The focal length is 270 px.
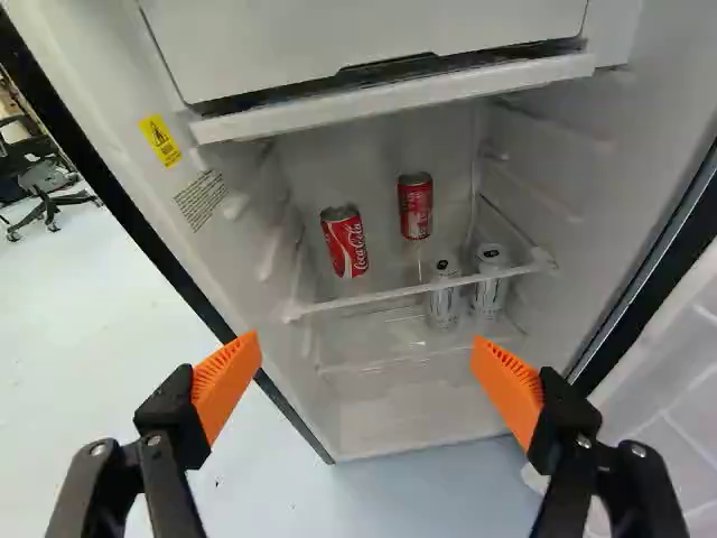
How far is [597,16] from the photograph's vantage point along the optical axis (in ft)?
0.671

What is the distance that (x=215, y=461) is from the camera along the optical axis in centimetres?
61.5

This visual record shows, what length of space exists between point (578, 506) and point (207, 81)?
0.319m

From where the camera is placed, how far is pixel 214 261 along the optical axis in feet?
0.783

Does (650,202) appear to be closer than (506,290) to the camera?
Yes

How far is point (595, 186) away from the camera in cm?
29.1

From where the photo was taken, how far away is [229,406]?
0.138 m

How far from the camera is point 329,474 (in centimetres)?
56.9

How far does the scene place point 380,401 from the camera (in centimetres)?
63.8

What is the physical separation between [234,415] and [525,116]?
0.879m

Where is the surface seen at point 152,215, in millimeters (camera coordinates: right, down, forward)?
(-156, -47, 188)

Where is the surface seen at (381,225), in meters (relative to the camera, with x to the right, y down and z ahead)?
(0.024, -0.125, 0.598)

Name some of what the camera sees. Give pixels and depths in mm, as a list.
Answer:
- red-and-white metal can [344,242]: 384 mm

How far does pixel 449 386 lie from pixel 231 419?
56.1 cm

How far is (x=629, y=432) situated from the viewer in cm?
26.2

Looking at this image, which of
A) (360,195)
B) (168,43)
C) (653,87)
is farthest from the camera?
(360,195)

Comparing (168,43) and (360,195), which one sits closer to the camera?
(168,43)

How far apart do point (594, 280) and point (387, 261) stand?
40.5 cm
